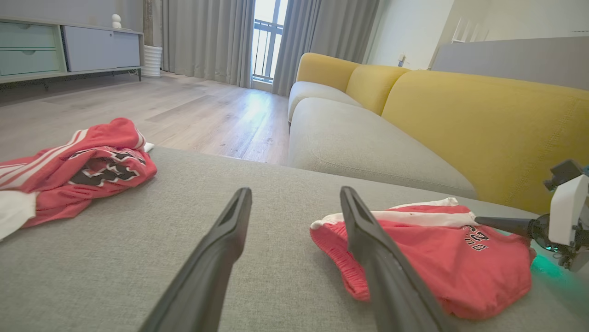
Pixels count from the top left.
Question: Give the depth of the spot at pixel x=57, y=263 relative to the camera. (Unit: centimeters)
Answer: 18.3 centimeters

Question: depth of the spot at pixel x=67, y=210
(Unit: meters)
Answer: 0.226 meters

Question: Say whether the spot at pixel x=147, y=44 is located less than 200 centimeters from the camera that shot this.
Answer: no

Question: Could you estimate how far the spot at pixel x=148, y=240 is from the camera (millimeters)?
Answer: 221 millimeters

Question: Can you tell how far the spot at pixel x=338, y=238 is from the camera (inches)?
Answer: 8.1 inches

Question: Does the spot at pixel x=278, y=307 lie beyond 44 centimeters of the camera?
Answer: no

